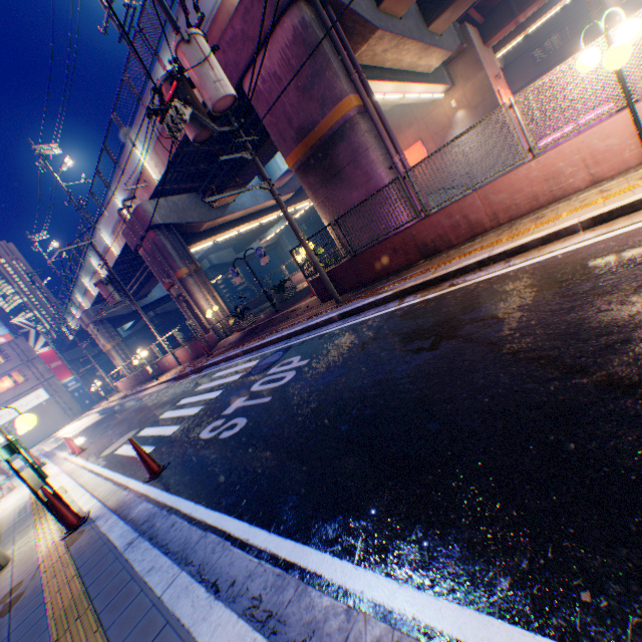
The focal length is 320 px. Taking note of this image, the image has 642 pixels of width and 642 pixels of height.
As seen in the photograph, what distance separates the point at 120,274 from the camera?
98.2 feet

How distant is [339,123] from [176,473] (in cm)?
1020

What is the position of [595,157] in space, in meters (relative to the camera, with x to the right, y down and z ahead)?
(5.13, -3.05, 6.00)

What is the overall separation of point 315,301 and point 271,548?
10.1 m

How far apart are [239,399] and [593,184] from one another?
8.50 metres

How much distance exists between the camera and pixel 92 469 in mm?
9234

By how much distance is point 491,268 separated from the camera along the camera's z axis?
5941 millimetres

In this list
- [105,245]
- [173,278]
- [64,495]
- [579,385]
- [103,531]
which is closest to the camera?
[579,385]

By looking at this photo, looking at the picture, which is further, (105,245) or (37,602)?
(105,245)

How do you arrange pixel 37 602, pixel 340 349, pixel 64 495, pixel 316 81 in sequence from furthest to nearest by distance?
pixel 316 81, pixel 64 495, pixel 340 349, pixel 37 602

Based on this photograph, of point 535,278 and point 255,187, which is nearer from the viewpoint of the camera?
point 535,278

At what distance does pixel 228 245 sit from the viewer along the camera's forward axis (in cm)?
4559

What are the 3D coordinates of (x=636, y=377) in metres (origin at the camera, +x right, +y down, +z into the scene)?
(2.23, 0.40, 2.27)

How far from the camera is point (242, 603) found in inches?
93.1

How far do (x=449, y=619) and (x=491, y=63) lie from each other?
3115 centimetres

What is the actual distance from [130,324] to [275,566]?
61.9 metres

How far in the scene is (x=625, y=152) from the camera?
18.9ft

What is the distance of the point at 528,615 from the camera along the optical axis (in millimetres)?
1478

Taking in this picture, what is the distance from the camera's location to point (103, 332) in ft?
114

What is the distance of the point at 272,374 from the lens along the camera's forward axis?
306 inches

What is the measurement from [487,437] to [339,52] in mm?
11116

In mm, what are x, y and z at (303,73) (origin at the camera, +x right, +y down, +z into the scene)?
(-532, -7492, 9727)

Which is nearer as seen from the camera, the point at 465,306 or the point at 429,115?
the point at 465,306
